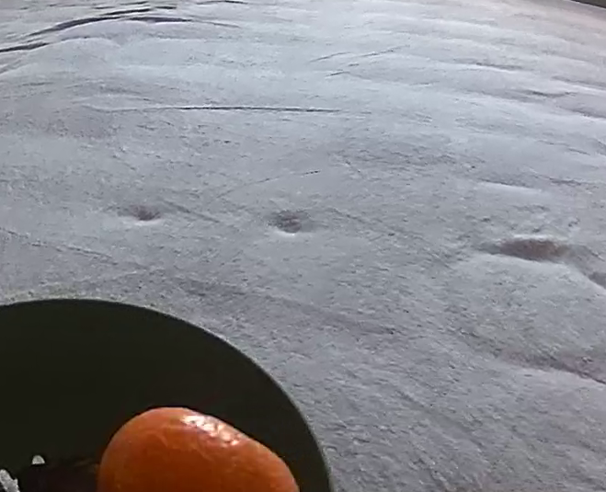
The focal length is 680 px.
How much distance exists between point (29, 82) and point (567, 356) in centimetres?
64.4

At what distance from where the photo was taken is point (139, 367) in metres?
0.26

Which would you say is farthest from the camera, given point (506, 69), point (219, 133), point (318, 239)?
point (506, 69)

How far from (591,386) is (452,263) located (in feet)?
0.43

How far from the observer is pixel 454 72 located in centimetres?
81.1

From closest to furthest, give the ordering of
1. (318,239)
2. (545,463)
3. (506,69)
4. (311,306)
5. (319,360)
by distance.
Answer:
(545,463), (319,360), (311,306), (318,239), (506,69)

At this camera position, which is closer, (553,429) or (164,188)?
(553,429)

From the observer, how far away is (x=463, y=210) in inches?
20.06

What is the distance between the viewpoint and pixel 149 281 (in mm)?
413

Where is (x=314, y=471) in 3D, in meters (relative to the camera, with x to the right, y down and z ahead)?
(0.004, 0.067, 0.200)

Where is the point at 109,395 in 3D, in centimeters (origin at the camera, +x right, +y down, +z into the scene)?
(-7.7, 6.0, 26.6)

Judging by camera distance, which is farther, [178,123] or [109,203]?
[178,123]

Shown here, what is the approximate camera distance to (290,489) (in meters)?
0.13

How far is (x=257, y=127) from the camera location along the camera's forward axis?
24.80 inches

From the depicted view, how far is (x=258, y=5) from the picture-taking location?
1078 millimetres

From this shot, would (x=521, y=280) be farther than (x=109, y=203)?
No

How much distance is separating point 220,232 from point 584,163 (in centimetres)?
36.0

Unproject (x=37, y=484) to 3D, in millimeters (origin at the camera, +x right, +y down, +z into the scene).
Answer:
(-112, 99, 264)

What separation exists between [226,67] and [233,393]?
1.983ft

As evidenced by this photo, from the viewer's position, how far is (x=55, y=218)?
47.7 centimetres

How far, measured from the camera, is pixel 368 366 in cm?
35.7

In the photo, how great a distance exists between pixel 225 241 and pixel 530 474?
0.818 ft

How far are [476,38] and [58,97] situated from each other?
59.8cm
